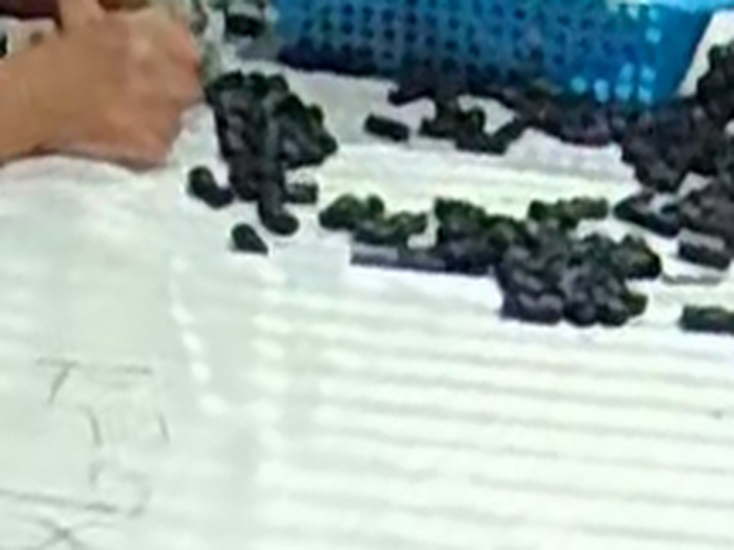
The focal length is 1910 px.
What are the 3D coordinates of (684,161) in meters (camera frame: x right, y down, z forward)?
(0.179, -0.064, 1.094)

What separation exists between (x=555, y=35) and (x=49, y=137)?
0.319 m

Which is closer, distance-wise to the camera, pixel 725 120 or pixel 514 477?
pixel 514 477

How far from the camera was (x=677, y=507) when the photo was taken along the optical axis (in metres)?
0.759

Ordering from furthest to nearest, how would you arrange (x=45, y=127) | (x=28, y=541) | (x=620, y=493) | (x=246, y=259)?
(x=45, y=127) > (x=246, y=259) > (x=620, y=493) > (x=28, y=541)

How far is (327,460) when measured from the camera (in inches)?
29.75

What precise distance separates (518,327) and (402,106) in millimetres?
295

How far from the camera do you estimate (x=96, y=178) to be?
991 millimetres

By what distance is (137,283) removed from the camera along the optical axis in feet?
2.810

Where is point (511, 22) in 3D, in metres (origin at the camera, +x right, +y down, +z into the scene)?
(0.089, -0.156, 1.186)

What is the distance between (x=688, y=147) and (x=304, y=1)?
0.830 feet

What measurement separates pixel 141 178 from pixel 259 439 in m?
0.278

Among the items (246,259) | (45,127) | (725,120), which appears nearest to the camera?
(246,259)

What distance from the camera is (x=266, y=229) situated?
0.966 meters

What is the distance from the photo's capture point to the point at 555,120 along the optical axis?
113.3 centimetres

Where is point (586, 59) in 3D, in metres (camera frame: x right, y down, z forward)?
(0.133, -0.131, 1.173)

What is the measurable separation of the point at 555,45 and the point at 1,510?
0.577 m

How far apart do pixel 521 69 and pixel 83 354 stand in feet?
1.507

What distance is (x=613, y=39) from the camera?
1.167 meters

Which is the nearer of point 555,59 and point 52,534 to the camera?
point 52,534

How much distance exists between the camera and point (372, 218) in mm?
986

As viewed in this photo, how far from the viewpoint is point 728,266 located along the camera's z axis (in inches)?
38.17

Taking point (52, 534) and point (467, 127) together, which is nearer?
point (52, 534)
